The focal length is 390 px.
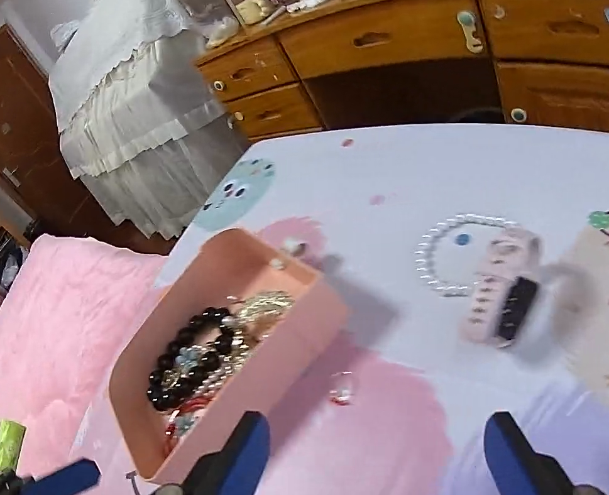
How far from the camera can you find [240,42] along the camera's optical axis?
3.013 ft

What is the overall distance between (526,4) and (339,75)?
57.0 centimetres

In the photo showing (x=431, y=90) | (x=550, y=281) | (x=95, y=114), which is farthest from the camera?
(x=95, y=114)

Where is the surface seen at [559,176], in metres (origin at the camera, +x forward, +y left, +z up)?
(0.242, -0.187, 0.062)

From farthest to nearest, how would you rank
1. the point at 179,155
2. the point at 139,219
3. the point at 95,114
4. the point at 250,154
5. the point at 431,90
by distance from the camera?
the point at 139,219
the point at 95,114
the point at 179,155
the point at 431,90
the point at 250,154

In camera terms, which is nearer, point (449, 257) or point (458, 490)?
point (458, 490)

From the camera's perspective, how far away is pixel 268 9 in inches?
37.95

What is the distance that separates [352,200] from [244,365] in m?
0.179

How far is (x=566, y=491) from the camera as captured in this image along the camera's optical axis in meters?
0.055

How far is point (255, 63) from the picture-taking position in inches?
38.04

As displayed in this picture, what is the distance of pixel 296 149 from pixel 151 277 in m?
0.408

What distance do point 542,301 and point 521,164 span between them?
130 mm

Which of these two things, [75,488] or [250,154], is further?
[250,154]

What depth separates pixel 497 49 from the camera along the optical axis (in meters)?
0.600

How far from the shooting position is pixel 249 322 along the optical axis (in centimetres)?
27.9

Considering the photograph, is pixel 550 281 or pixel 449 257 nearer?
pixel 550 281

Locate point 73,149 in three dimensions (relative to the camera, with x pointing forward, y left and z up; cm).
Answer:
(186.8, 133.3, 60.9)

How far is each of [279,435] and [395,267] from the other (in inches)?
5.38

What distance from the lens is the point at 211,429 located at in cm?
20.8

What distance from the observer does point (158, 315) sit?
0.992 feet

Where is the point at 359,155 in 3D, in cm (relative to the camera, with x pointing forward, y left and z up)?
(37.6, -5.2, 9.3)

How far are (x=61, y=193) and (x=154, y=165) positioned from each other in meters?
2.017

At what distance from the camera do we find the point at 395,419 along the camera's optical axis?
7.55 inches
